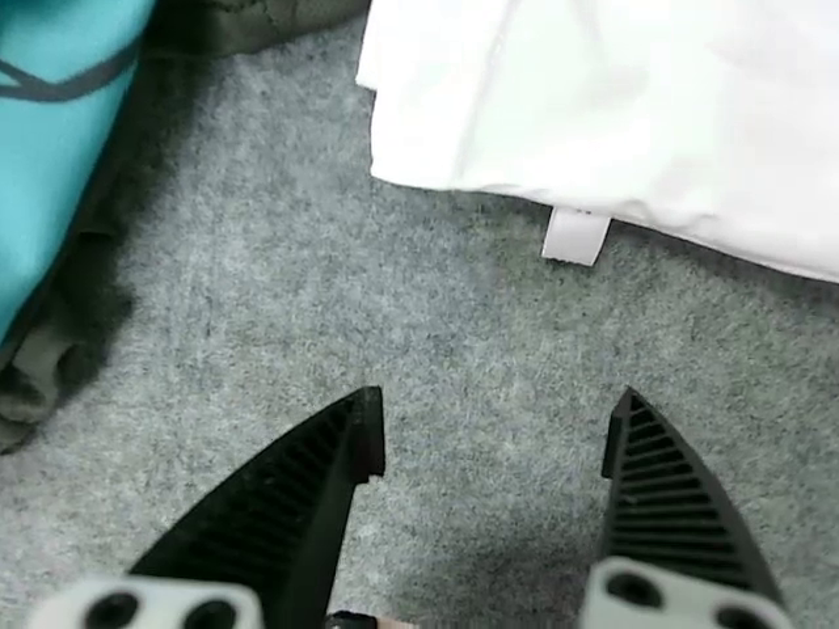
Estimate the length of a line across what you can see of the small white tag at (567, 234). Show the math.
Actual span ≈ 1.4 cm
Edge pixels: (548, 230), (601, 242)
Apparent span = √((601 − 548)² + (242 − 230)²) = 54 px
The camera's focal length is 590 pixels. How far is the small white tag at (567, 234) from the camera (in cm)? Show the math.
Depth = focal length × actual span ÷ apparent span = 590 × 1.4 ÷ 54 = 15.3 cm
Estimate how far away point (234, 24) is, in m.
0.139
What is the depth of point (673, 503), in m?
0.095
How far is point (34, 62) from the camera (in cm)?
12.2
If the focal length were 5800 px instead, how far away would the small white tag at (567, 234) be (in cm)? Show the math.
Depth = focal length × actual span ÷ apparent span = 5800 × 1.4 ÷ 54 = 150.4 cm
